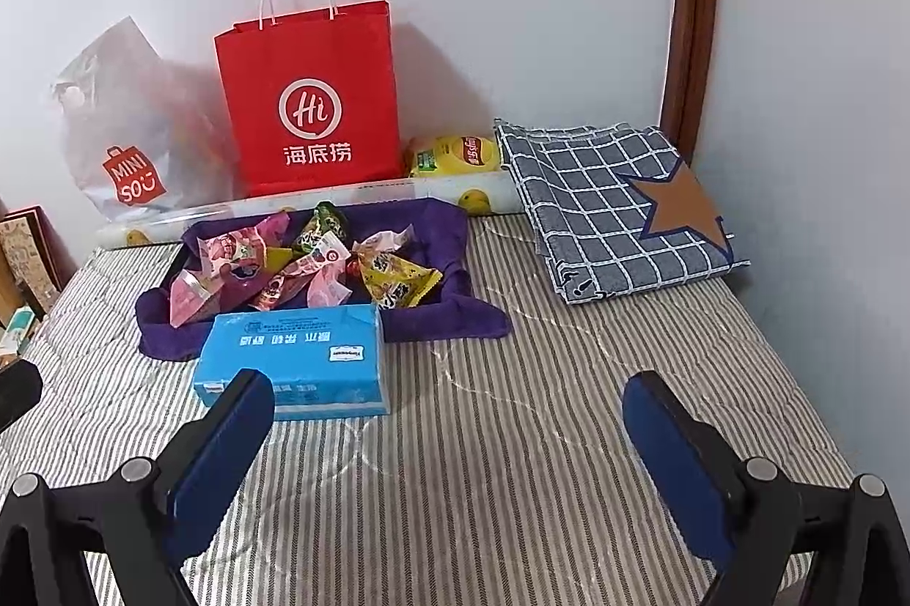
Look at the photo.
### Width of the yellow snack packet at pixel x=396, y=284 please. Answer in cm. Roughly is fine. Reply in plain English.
The real width of the yellow snack packet at pixel x=396, y=284 is roughly 7cm.

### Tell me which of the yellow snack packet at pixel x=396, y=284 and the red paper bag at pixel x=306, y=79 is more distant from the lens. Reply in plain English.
Depth comparison of the yellow snack packet at pixel x=396, y=284 and the red paper bag at pixel x=306, y=79: the farther is the red paper bag.

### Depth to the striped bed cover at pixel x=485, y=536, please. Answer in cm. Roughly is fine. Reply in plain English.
From the lens, the striped bed cover at pixel x=485, y=536 is about 26cm away.

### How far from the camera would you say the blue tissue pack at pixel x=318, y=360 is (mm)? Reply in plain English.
Looking through the camera, the blue tissue pack at pixel x=318, y=360 is about 326mm away.

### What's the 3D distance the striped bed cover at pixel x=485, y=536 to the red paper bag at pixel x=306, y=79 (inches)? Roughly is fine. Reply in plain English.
The Euclidean distance from the striped bed cover at pixel x=485, y=536 to the red paper bag at pixel x=306, y=79 measures 21in.

